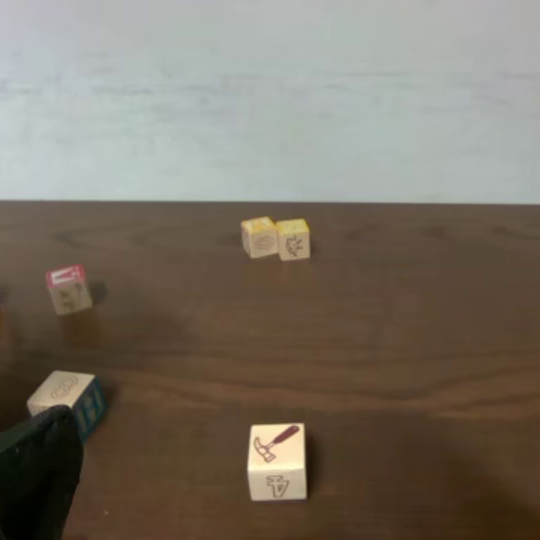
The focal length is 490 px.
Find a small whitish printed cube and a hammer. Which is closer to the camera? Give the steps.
Small whitish printed cube: pixel (260, 234), depth ≈ 48.1 cm
Hammer: pixel (293, 429), depth ≈ 26.7 cm
Comparison: 26.7 < 48.1
Closer to the camera: hammer
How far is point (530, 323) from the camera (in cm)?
38.8
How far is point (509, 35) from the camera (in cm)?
49.7
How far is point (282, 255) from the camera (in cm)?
48.7
